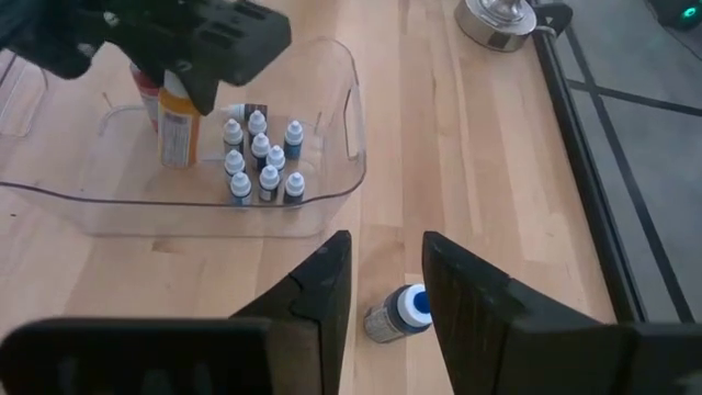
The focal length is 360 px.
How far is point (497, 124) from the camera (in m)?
0.482
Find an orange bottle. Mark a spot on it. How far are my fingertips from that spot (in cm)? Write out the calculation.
Where the fingertips would meet: at (387, 259), depth ≈ 10.9 cm
Orange bottle: at (179, 114), depth ≈ 27.5 cm
Forward = object depth − fingertip depth = 27.5 − 10.9 = 16.6 cm
Right of the fingertips ≈ -14.5 cm
Down from the fingertips ≈ -8.3 cm
Distance = √(forward² + right² + down²) = √(16.6² + (-14.5)² + (-8.3)²) = 23.6 cm
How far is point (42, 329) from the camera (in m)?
0.036
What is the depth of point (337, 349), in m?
0.086
